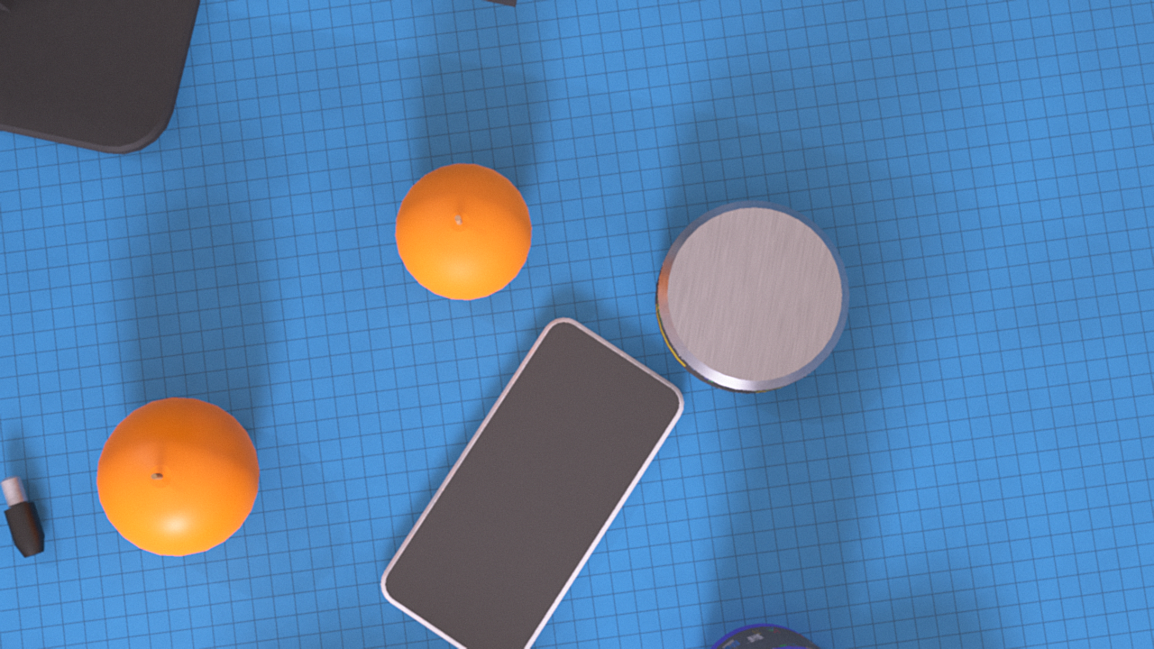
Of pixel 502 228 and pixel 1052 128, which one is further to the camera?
pixel 1052 128

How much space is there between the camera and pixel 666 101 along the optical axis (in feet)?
2.445

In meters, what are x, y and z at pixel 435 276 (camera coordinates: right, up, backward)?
(-0.062, 0.021, -0.692)

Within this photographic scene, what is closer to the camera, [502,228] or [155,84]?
[502,228]

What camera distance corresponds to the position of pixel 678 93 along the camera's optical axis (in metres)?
0.746

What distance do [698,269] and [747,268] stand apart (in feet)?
0.072

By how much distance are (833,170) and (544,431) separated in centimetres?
18.1

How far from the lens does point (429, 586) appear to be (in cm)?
71.6

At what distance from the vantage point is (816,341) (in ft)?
2.296

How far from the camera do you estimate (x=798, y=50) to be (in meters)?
0.748

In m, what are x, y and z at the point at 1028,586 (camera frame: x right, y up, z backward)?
(0.206, -0.119, -0.725)

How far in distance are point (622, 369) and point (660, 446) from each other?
39mm

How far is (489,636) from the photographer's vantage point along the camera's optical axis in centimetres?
71.4

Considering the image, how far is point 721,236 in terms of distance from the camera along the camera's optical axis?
70.4 cm

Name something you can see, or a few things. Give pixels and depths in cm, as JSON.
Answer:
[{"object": "phone", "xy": [533, 491], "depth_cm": 72.0}]

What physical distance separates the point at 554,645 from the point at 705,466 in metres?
0.106

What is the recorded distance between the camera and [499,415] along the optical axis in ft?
2.373
